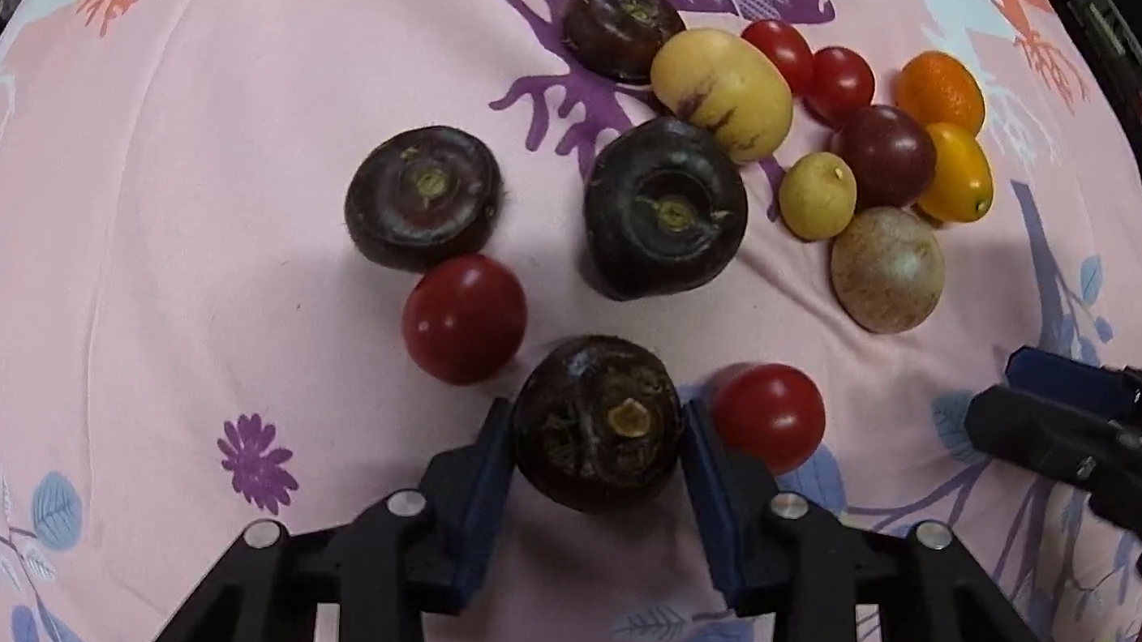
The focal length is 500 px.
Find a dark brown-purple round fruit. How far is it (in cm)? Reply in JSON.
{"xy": [596, 426], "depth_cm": 10.5}
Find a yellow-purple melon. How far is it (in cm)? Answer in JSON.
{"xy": [721, 92], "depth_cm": 12.3}
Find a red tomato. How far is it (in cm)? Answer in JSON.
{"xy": [767, 428], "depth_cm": 11.5}
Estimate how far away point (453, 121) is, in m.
0.147
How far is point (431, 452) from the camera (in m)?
0.121
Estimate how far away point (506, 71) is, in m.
0.153
